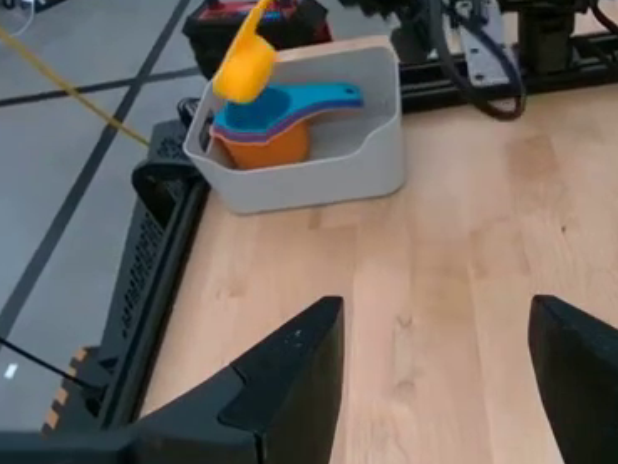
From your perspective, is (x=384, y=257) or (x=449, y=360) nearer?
(x=449, y=360)

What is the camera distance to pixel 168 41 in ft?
9.399

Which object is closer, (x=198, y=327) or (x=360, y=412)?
(x=360, y=412)

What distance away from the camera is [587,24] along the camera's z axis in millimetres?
567

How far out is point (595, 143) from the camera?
1.542 ft

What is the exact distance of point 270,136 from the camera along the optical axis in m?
0.518

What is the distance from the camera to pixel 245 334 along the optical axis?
1.445ft

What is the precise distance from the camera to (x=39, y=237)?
2024mm

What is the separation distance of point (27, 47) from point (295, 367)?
3.679m

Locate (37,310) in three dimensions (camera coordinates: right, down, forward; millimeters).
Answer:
(-807, 239, 1770)

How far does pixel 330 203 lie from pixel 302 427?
17.46 inches

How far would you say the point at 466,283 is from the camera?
0.410 metres

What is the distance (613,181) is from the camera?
43.4cm

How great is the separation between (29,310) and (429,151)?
1.609 meters

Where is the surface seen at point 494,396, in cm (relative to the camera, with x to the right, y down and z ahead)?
(12.3, 10.9, 34.5)

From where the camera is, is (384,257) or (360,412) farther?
(384,257)

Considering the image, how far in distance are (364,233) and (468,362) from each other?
0.508ft
